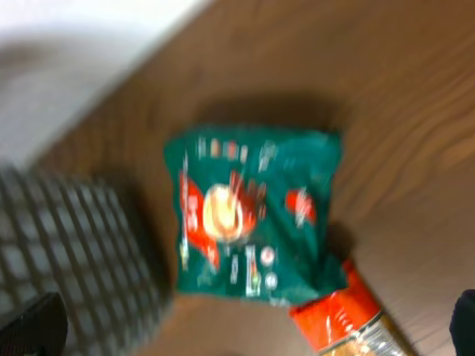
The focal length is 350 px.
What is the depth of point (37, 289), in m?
0.30
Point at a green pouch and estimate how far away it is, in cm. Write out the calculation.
Location: (250, 171)
Edge pixels: (252, 126), (259, 300)
Span in the image = √((259 − 252)² + (300 − 126)²) = 174 px
True span ≈ 18.1 cm
Depth = focal length × true span ÷ span in the image = 350 × 18.1 ÷ 174 = 36.4 cm
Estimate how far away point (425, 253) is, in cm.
37.5
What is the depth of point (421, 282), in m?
0.38
